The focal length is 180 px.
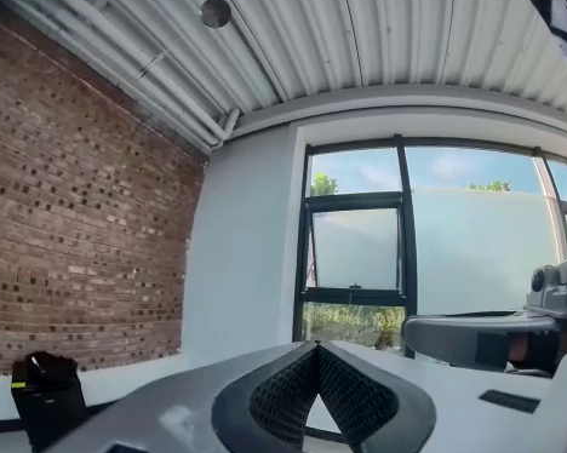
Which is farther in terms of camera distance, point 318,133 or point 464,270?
point 318,133

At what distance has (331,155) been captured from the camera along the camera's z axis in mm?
1893

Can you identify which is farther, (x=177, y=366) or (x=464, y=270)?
(x=177, y=366)

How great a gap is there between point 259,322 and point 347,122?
6.165 feet

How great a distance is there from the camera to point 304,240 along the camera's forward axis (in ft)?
5.248

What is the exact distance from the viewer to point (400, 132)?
4.902 ft

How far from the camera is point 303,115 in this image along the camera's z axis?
169.0 cm

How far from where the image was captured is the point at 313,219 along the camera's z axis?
1777 millimetres

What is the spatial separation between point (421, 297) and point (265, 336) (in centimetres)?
122.3

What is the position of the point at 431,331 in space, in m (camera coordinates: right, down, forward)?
(0.092, 0.064, 0.080)

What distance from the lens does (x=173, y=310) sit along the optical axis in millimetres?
1586

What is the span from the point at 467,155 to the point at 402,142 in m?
0.685

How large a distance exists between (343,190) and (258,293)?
3.971 feet

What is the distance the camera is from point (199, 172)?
2057 mm

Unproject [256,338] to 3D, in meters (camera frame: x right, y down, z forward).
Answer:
(-0.228, 0.830, 1.226)

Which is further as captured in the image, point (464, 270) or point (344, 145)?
point (344, 145)

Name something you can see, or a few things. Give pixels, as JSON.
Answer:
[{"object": "window screen", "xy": [474, 252]}]

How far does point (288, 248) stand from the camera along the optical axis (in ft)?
4.652
